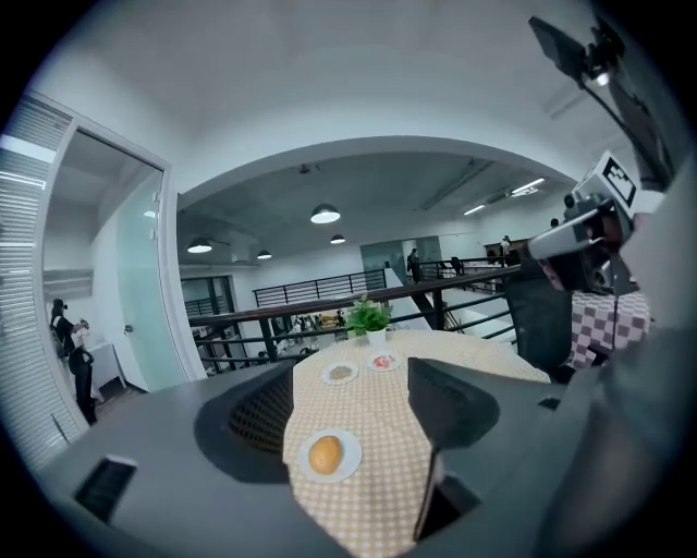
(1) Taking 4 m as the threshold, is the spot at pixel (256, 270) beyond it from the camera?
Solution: yes
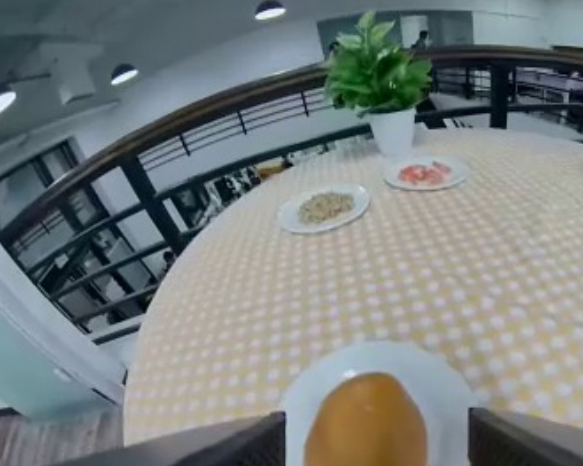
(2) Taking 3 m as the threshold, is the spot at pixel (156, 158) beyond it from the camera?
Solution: yes
